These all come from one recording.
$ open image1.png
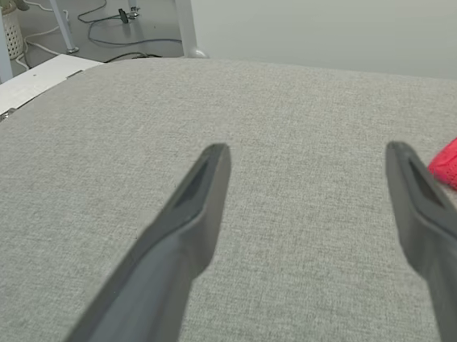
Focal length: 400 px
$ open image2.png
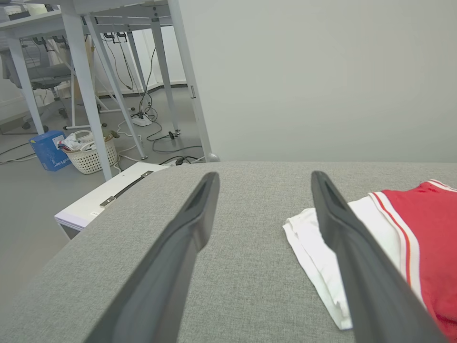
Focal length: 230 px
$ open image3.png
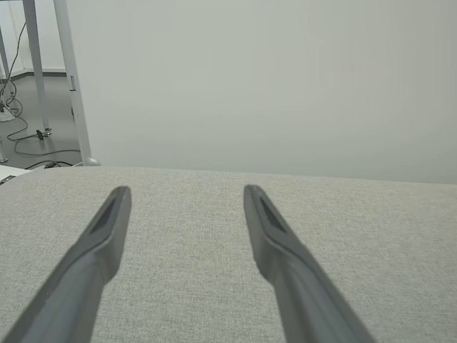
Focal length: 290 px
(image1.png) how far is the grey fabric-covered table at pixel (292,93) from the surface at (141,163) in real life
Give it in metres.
0.145 m
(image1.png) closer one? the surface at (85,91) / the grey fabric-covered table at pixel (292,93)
the grey fabric-covered table at pixel (292,93)
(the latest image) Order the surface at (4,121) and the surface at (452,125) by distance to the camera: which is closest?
the surface at (452,125)
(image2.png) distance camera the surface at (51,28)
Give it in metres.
1.080 m
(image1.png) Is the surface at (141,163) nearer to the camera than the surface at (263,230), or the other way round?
the surface at (263,230)
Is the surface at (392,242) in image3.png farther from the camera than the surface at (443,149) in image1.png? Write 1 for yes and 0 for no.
1
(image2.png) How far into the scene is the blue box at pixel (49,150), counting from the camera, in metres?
1.389 m
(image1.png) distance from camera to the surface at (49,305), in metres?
0.218 m
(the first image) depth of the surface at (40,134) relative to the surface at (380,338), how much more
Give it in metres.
0.168 m
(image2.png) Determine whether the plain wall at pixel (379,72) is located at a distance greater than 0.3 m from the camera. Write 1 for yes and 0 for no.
1
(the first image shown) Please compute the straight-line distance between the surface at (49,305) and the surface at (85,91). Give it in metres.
0.237 m
